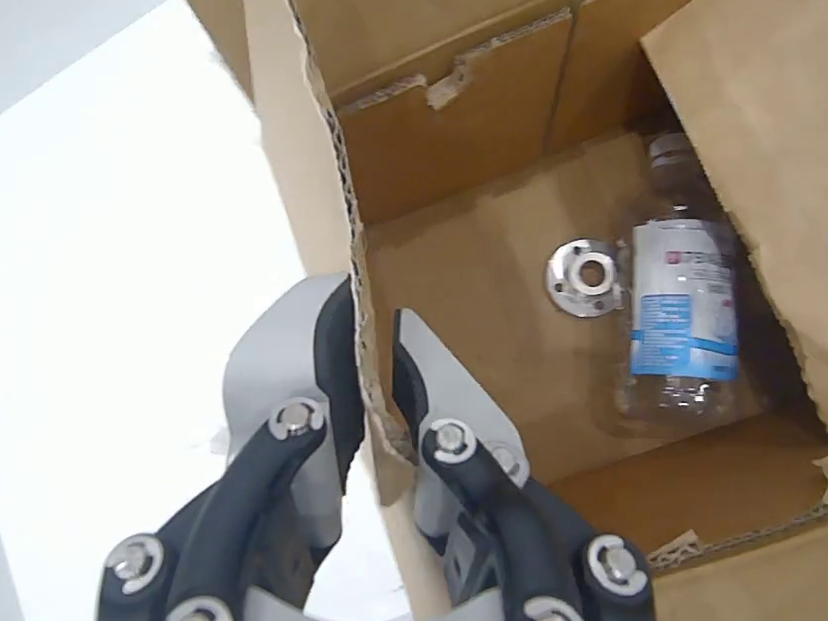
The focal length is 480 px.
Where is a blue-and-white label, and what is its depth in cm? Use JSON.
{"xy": [684, 282], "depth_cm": 24.7}
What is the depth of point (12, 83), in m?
1.288
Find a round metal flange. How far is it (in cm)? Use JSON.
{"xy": [582, 282], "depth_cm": 32.8}
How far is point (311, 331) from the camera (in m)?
0.104
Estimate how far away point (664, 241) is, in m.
0.255
